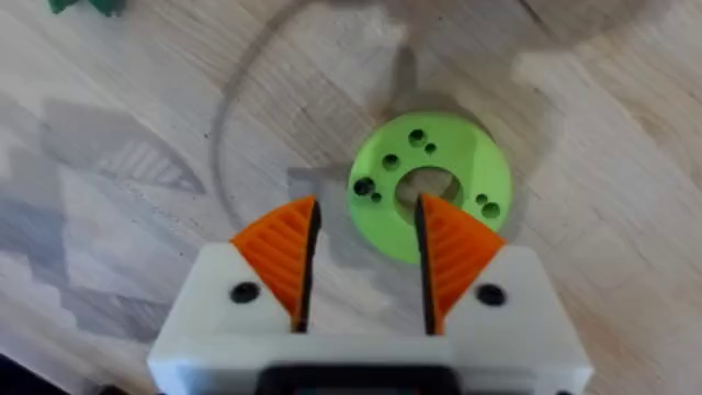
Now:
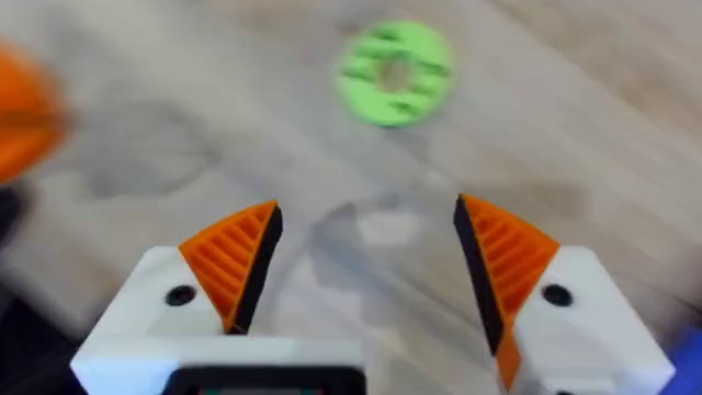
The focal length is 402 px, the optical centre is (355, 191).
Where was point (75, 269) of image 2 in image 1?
[43, 354]
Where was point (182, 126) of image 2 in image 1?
[152, 218]
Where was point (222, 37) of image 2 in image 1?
[198, 98]
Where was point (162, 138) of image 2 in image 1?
[126, 229]
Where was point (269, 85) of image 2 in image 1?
[274, 179]
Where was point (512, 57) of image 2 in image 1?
[645, 191]
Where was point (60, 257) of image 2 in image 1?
[22, 340]
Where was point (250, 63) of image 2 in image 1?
[245, 144]
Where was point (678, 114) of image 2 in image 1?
out of view
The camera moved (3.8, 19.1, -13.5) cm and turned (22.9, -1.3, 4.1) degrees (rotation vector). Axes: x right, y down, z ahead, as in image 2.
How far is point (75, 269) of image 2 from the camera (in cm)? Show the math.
In image 1: (43, 354)
Lens distortion: small
Corrected for the turn = (43, 354) rotated by (-22.9, 1.3, -4.1) degrees = (-17, 618)
Shift in y = 618 - 269 = 349 px
Pixels from centre = 618 - 191 = 427 px
Depth = (focal length * move down - pixels from centre * move ahead) / shift = (402 * 19.1 - 427 * (-13.5)) / 349 = (7678.2 - (-5764.5)) / 349 = 13442.7 / 349 = 38.5 cm
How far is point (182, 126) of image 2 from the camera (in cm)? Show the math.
In image 1: (152, 218)
Lens distortion: small
Corrected for the turn = (152, 218) rotated by (-22.9, 1.3, -4.1) degrees = (148, 409)
Shift in y = 409 - 126 = 283 px
Pixels from centre = 409 - 191 = 218 px
Depth = (focal length * move down - pixels from centre * move ahead) / shift = (402 * 19.1 - 218 * (-13.5)) / 283 = (7678.2 - (-2943)) / 283 = 10621.2 / 283 = 37.5 cm
